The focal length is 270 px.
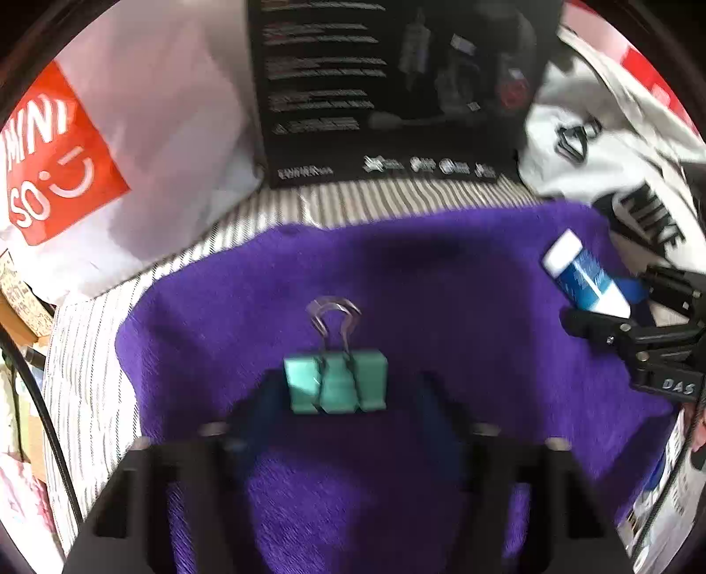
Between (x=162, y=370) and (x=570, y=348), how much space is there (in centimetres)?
22.8

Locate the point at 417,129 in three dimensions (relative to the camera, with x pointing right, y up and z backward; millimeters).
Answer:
(48, 125, -157)

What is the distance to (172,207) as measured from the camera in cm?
12.2

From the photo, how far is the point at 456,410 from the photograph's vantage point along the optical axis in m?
0.08

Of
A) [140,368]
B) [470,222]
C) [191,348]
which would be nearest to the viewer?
[140,368]

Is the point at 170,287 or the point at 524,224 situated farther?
the point at 524,224

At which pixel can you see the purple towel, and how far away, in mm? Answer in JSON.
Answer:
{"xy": [441, 287], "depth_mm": 147}

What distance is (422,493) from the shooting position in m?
0.10

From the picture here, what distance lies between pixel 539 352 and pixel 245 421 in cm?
15.7

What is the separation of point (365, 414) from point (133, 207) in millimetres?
151

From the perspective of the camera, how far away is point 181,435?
0.09 metres

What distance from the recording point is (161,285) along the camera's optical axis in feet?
0.35

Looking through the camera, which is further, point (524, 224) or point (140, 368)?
point (524, 224)

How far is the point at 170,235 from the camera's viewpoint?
135mm

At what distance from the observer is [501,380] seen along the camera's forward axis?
124mm

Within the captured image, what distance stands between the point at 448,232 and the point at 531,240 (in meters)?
0.08

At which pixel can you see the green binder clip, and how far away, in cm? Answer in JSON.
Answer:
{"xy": [336, 384], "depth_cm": 10.9}

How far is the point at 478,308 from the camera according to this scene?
0.14 meters

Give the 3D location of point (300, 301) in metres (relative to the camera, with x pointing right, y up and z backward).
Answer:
(-0.024, 0.002, -0.132)
